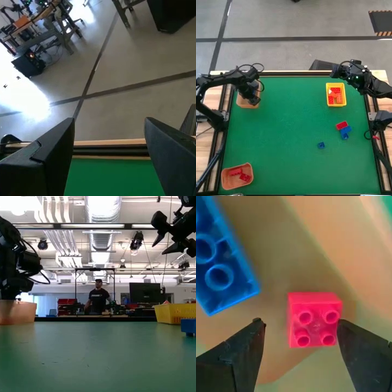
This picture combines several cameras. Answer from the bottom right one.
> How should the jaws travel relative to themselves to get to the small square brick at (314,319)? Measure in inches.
0.3 in to the right; 0.1 in up; 0.1 in forward.
